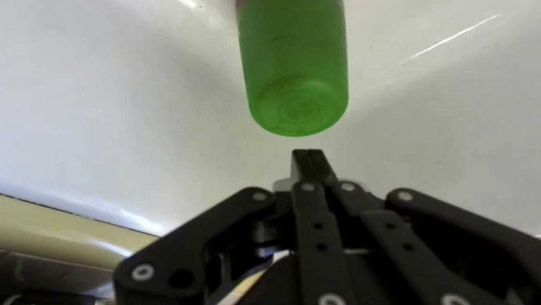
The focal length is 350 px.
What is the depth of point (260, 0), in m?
0.21
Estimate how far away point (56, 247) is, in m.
0.19
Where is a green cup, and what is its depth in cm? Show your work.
Position in the image: (289, 4)
Edges: (241, 53), (345, 45)
Size in pixels = √((345 − 241)² + (53 − 45)²) = 104 px
Physical size ≈ 6.3 cm
Depth = focal length × physical size ÷ size in pixels = 350 × 6.3 ÷ 104 = 21.2 cm
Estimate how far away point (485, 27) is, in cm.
25.2
